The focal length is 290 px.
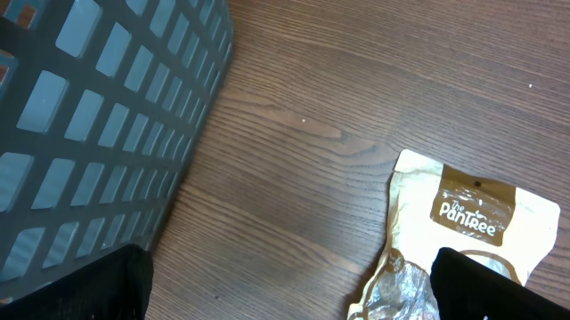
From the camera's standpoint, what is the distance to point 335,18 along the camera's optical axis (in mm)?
337

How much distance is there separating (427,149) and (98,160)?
294mm

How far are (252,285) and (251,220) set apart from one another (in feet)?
0.225

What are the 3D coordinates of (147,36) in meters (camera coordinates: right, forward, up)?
(-0.083, 0.172, 0.074)

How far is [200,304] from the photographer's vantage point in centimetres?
31.3

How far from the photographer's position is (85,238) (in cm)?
17.9

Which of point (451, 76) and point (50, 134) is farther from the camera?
point (451, 76)

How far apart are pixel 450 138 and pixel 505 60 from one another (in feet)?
0.343

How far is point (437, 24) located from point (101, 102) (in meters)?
0.340

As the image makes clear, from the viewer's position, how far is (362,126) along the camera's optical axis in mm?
316

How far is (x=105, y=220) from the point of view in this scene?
19.4 centimetres

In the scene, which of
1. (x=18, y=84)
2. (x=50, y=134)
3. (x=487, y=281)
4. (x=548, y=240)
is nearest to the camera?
(x=487, y=281)

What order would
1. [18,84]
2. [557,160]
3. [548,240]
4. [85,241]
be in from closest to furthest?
[18,84] → [85,241] → [548,240] → [557,160]

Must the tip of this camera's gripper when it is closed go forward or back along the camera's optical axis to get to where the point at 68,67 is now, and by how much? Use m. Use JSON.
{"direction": "forward", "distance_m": 0.033}

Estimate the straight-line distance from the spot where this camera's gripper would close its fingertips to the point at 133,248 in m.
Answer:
0.048

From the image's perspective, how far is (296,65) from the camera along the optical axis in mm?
335

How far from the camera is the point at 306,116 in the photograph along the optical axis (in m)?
0.325

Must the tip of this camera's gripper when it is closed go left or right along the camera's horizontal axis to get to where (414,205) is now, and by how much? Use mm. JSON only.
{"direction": "right", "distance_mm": 126}

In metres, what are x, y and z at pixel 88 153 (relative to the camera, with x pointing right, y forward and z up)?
(-0.108, 0.157, 0.004)

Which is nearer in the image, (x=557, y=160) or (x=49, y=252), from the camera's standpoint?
(x=49, y=252)

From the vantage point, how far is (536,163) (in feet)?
0.956

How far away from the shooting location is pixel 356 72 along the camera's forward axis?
32.5 centimetres

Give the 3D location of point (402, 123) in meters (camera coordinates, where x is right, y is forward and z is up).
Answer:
(0.126, 0.312, 0.040)

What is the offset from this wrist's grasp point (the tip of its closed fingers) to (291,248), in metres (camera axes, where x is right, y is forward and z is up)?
(0.007, 0.214, -0.061)

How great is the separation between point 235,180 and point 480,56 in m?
0.301

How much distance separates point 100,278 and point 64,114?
0.319ft

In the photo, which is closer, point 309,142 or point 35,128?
point 35,128
